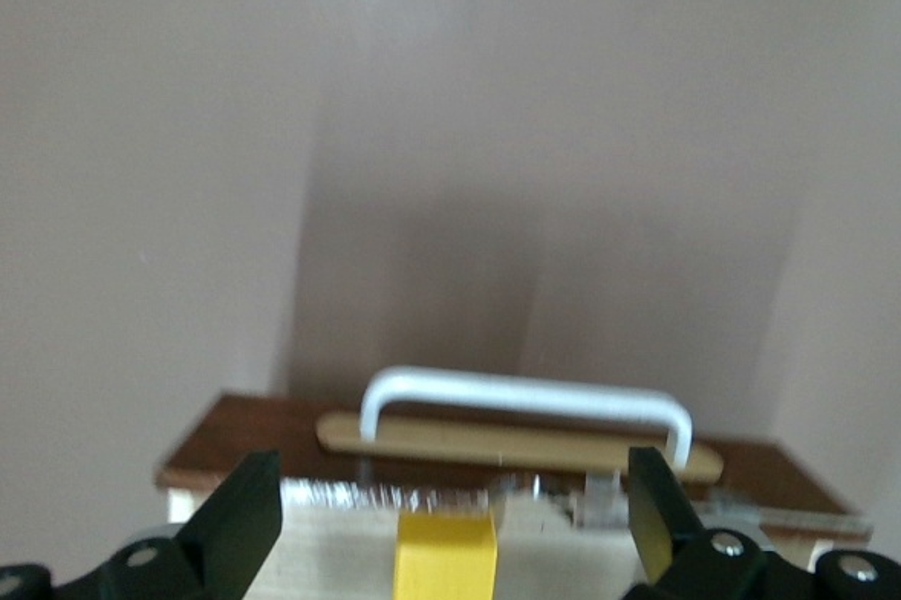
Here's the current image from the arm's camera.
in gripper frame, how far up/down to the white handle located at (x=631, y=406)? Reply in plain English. The up/down offset of the white handle located at (x=631, y=406) from the tool axis, in the end effector's frame, is 3.6 centimeters down.
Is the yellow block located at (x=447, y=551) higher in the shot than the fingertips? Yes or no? No.
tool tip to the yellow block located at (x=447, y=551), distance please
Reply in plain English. About 13.9 centimeters from the yellow block located at (x=447, y=551).
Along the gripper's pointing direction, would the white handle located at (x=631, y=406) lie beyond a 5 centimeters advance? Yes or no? Yes.
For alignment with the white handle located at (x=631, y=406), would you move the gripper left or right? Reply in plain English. Right for the white handle located at (x=631, y=406).
